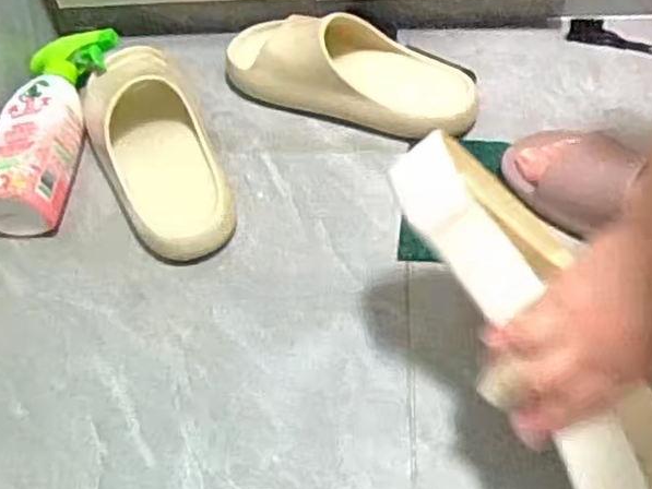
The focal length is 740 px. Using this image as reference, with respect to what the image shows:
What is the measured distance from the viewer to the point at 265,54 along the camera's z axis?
0.735 m

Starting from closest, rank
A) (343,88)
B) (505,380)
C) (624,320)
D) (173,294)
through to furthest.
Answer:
1. (624,320)
2. (505,380)
3. (173,294)
4. (343,88)

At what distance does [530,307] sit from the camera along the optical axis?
0.462 meters

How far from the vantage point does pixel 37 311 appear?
66.1 centimetres

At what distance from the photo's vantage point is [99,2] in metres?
0.791

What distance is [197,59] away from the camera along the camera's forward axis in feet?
2.687

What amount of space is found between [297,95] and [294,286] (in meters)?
0.210

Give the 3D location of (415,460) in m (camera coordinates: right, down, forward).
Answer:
(0.069, 0.165, 0.571)

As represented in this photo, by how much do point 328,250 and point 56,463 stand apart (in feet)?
0.920

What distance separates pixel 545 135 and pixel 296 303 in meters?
0.292

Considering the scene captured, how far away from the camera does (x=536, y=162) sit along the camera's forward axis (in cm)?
68.1

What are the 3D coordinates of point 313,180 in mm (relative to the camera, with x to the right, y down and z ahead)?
(-12, -63, 728)

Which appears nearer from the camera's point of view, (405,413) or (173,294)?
(405,413)

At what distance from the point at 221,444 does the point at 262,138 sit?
1.053ft

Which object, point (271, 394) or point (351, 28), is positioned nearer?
point (271, 394)

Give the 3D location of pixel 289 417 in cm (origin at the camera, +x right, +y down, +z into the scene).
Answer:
(-2.8, 13.6, 58.9)

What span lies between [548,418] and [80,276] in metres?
0.428

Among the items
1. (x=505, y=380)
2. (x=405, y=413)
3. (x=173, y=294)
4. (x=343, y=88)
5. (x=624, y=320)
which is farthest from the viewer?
(x=343, y=88)

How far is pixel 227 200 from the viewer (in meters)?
0.686

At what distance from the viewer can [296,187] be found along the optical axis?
72.4 centimetres

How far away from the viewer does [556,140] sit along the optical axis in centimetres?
70.4

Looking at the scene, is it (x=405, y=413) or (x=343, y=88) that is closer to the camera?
(x=405, y=413)

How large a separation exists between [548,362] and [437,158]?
0.150 meters
